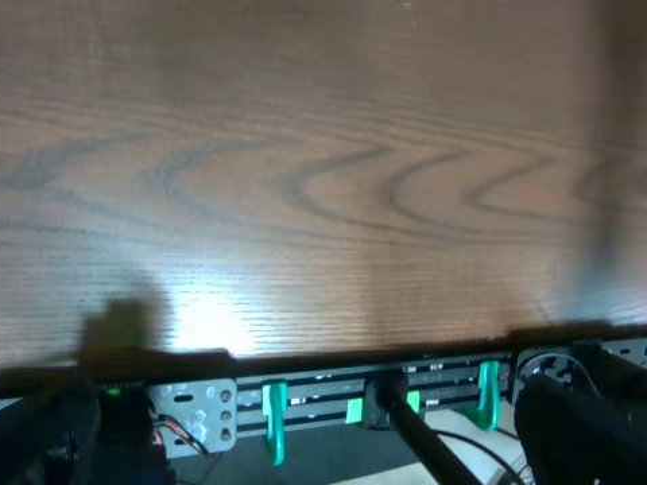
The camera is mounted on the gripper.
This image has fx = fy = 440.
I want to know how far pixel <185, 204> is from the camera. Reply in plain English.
It's 363 millimetres away.
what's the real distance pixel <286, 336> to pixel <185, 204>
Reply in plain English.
They're about 153 millimetres apart.
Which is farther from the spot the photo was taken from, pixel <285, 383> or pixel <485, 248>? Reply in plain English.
Pixel <485, 248> lies farther out.
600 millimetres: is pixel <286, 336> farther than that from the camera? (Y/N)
N
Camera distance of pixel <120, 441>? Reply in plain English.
Its depth is about 340 millimetres.
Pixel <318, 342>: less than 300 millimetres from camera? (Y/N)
N
